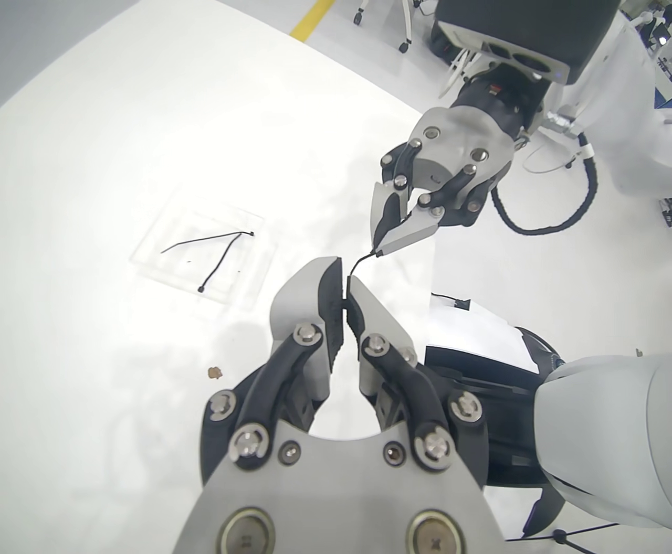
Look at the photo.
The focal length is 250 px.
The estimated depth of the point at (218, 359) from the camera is 25.5 cm.
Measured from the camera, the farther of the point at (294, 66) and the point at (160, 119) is the point at (294, 66).
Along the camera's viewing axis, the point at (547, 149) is 215.4 cm out.
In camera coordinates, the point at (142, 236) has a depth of 26.2 cm.
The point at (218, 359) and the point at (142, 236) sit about 15.5 cm from each other.
